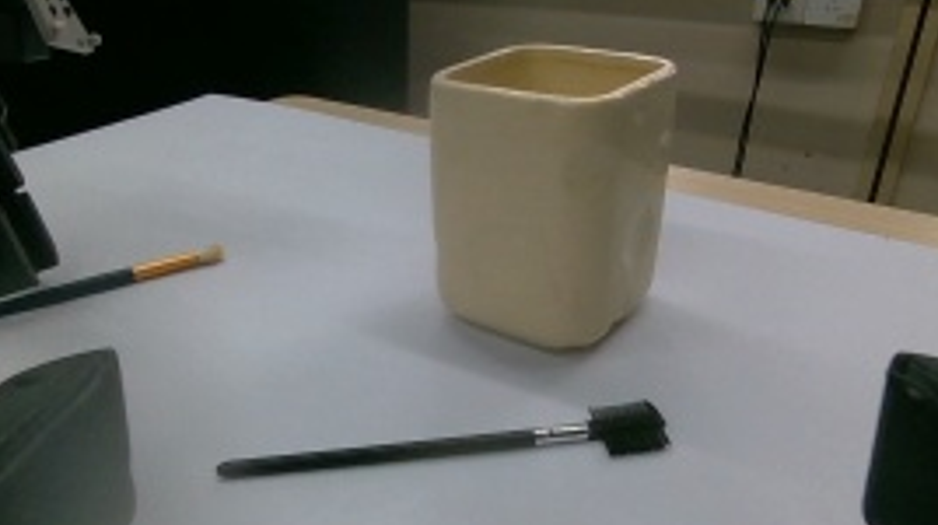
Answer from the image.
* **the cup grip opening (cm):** 9.5
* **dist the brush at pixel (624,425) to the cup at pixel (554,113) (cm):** 11.6
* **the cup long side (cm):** 13.8
